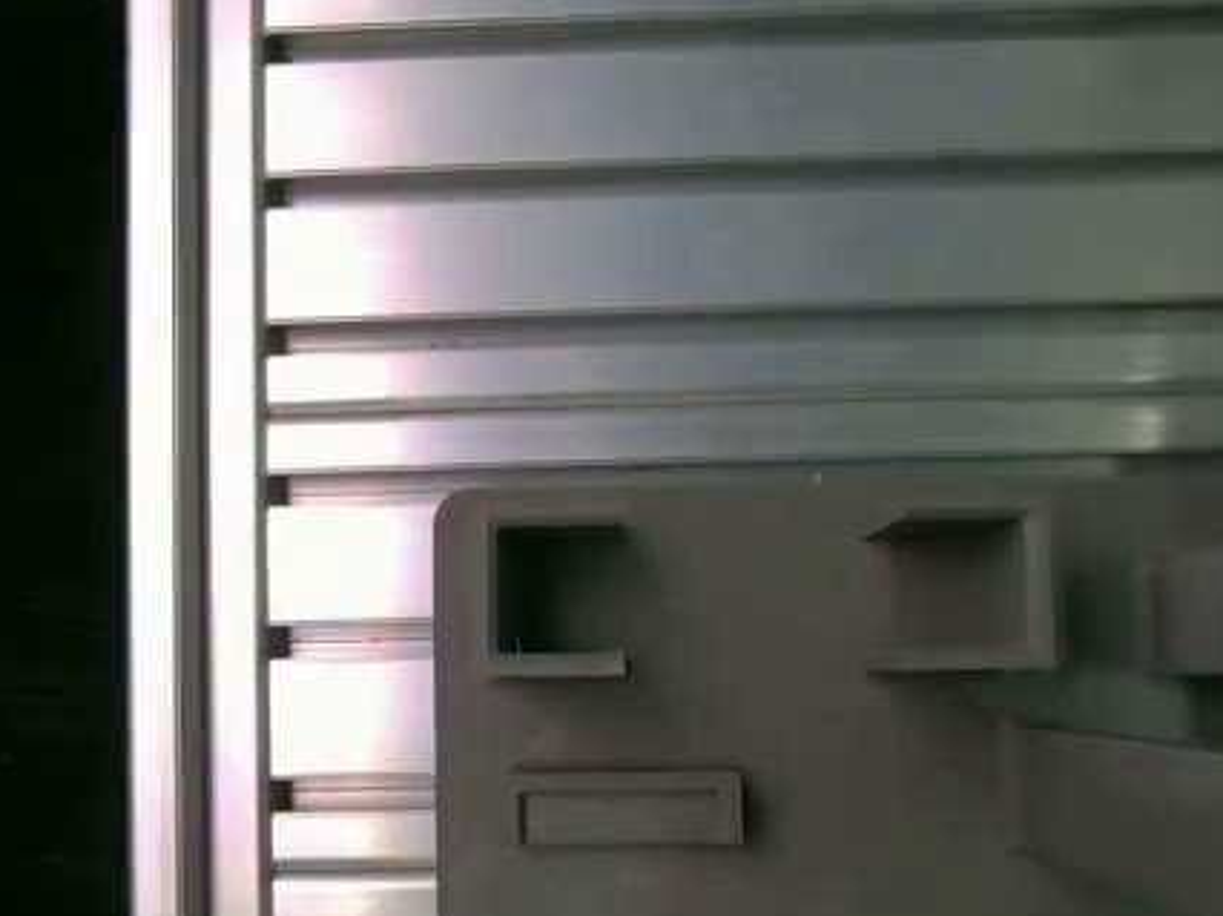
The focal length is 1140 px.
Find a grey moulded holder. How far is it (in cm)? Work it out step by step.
Pixel: (966, 604)
Opposite edges: (962, 494), (966, 669)
Size in the image = √((966 − 962)² + (669 − 494)²) = 175 px
True size ≈ 3.9 cm
Distance = focal length × true size ÷ size in the image = 1140 × 3.9 ÷ 175 = 25.4 cm
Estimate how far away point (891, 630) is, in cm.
28.5
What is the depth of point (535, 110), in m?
0.301
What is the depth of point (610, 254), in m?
0.299
